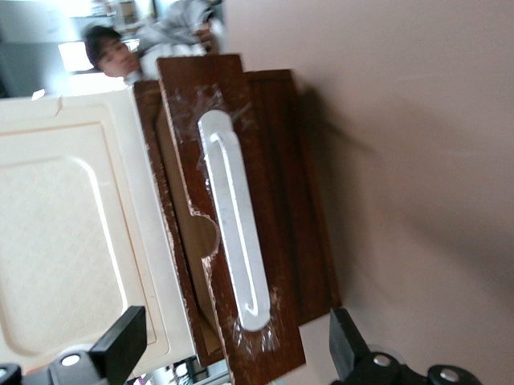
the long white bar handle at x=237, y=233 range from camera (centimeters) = 28.5
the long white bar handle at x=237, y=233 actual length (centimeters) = 21.7
